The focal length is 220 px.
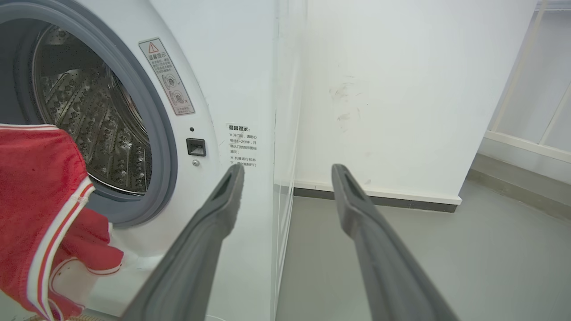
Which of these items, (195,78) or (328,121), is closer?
(195,78)

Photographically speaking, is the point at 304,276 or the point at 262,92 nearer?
the point at 262,92

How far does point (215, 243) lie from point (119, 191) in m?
0.488

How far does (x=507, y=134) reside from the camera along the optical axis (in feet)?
3.831

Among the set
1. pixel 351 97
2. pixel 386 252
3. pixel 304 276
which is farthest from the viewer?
pixel 351 97

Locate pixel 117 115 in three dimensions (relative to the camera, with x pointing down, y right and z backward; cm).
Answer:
(-13.4, -52.2, -67.8)

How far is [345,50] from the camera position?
2.427ft

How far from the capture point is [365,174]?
3.001 ft

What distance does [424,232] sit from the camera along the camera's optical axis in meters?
0.818

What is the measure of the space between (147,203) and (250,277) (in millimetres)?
197

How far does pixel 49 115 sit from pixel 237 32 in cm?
48.0

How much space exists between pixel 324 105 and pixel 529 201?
1083 millimetres

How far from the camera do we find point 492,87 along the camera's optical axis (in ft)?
2.316

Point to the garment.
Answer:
(39,187)

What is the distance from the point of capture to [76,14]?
0.724 feet

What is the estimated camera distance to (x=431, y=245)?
2.494 ft

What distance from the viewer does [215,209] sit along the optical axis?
0.085m

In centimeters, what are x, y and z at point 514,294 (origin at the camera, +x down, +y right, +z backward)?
(39.7, 67.2, -59.5)
